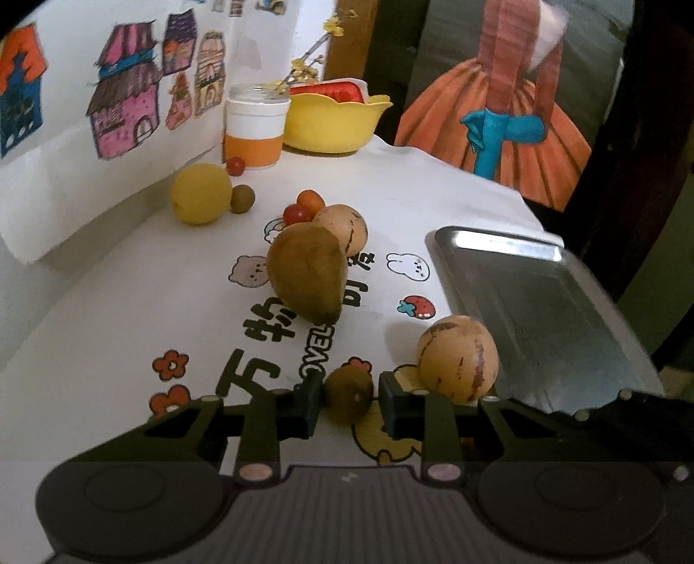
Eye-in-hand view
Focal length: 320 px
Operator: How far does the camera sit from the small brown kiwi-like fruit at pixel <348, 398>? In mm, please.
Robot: Around 146 millimeters
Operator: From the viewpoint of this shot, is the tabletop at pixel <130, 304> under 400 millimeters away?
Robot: Yep
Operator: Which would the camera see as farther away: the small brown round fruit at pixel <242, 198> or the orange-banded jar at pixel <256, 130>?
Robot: The orange-banded jar
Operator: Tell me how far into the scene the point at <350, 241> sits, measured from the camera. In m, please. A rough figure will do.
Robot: Around 0.25 meters
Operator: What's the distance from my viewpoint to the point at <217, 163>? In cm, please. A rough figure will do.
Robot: Around 37 centimeters
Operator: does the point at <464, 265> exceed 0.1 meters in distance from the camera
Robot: Yep
